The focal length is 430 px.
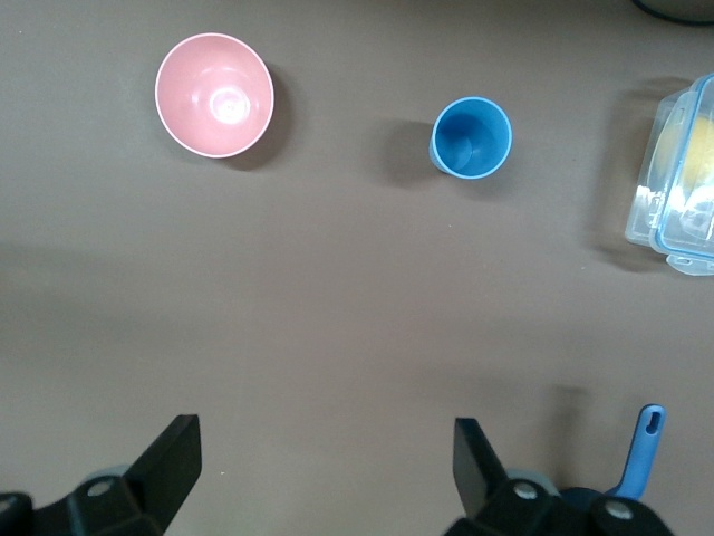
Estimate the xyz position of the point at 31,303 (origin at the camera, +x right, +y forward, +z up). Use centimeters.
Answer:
(-44.4, 57.8, -4.5)

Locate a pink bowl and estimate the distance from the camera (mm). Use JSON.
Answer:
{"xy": [214, 94], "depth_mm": 528}

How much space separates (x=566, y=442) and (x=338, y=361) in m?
0.347

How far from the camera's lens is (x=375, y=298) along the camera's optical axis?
57.8 cm

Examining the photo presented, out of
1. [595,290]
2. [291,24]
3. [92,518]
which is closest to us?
[92,518]

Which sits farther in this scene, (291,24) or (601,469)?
(601,469)

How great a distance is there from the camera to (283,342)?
23.10 inches

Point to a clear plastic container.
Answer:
(675,180)

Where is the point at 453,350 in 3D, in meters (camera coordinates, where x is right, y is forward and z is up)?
(0.128, 0.590, -0.110)

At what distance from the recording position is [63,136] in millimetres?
545

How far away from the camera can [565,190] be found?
55.8 centimetres

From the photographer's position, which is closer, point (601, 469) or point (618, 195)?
point (618, 195)

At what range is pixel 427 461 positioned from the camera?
615mm

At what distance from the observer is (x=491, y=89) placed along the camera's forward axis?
21.19 inches

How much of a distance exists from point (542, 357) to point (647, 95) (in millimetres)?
363

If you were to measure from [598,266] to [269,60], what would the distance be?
50.2 cm

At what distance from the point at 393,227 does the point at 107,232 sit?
14.78 inches

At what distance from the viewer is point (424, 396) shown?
1.969 ft

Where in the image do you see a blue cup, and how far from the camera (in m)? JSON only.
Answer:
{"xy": [473, 136], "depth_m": 0.524}

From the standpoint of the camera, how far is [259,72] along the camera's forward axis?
501 mm
